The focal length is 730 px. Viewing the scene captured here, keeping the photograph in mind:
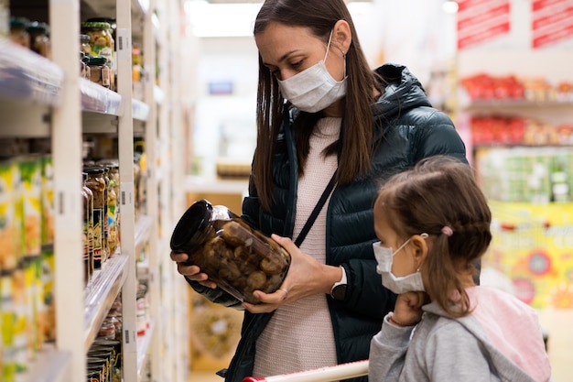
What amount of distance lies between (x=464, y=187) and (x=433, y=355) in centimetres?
34

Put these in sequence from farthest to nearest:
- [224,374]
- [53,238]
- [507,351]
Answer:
[224,374] → [507,351] → [53,238]

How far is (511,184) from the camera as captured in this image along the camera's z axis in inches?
242

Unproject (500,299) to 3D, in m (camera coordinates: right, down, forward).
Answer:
(0.43, 0.22, 1.47)

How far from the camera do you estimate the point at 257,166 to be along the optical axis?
195cm

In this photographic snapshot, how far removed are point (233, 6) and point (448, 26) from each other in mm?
4078

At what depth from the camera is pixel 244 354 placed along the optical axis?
187 centimetres

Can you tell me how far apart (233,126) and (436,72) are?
4604mm

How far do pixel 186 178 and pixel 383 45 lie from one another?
3.42 metres

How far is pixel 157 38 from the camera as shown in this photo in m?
3.52

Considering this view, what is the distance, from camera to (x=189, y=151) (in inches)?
276

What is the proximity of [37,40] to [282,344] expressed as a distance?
1011 mm

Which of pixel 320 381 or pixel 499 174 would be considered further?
pixel 499 174

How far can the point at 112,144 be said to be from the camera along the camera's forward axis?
2.89 m

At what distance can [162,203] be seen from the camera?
3789 millimetres

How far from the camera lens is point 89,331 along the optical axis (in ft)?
4.16

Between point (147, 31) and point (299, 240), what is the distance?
1.45 meters

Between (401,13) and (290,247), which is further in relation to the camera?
(401,13)

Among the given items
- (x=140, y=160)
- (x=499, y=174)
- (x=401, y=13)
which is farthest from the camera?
(x=401, y=13)

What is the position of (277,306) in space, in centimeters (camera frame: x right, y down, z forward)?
(-2, 27, 173)

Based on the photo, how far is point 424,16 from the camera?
26.8 ft

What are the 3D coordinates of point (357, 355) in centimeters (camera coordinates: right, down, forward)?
(17, 40, 178)

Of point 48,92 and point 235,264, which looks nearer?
point 48,92
